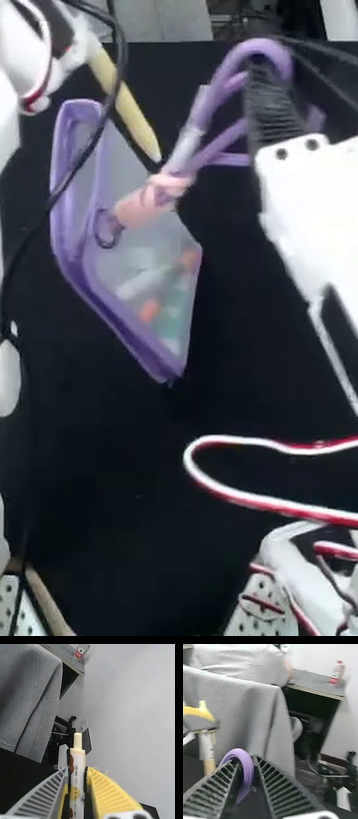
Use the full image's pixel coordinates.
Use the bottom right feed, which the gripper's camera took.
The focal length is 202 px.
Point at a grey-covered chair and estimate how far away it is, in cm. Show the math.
Pixel: (232, 711)
Endpoints: (215, 756), (234, 678)
Apparent span = √((234 − 215)² + (756 − 678)²) = 80 px
Actual span ≈ 29.0 cm
Depth = focal length × actual span ÷ apparent span = 202 × 29.0 ÷ 80 = 73.2 cm
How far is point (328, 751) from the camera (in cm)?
187.5
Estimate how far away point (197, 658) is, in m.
0.94
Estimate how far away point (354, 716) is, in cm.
165.1
